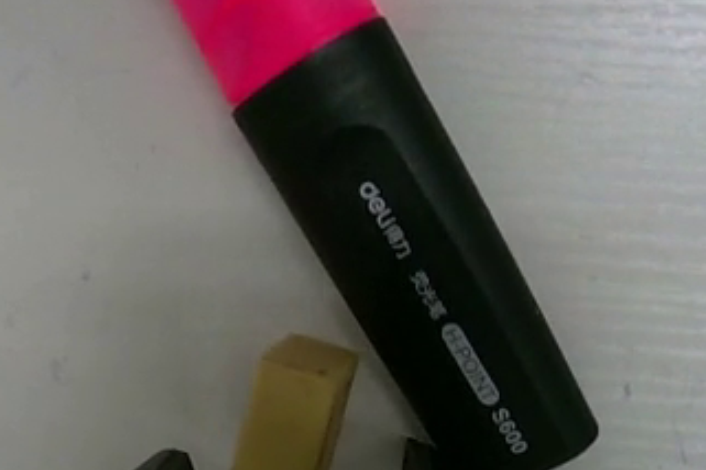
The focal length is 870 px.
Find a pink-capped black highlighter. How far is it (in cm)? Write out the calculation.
Location: (335, 115)
Edge pixels: (291, 208), (440, 128)
Size in the image = sqrt((440 - 291)^2 + (208 - 128)^2) = 169 px
Actual size ≈ 2.6 cm
Depth = focal length * actual size / size in the image = 870 * 2.6 / 169 = 13.4 cm
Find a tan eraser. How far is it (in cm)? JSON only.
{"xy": [287, 444], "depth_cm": 13.2}
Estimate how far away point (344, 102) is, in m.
0.13
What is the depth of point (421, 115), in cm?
12.8
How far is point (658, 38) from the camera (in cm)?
13.1
